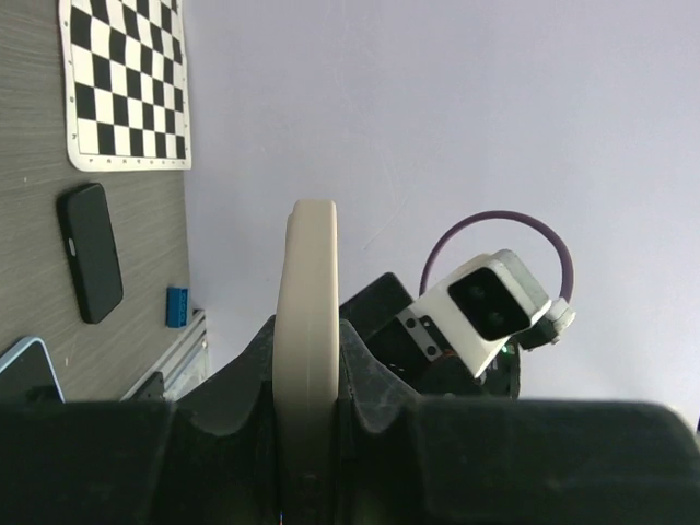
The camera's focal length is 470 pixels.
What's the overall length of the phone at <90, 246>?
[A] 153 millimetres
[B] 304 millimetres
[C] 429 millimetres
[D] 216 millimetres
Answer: A
